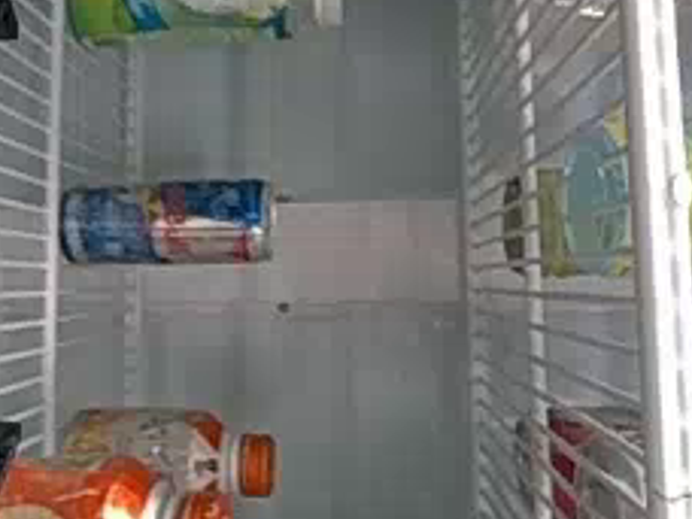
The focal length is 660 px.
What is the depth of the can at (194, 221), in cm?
41.1
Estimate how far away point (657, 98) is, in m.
0.199
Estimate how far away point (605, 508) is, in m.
0.256
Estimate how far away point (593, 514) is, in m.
0.254
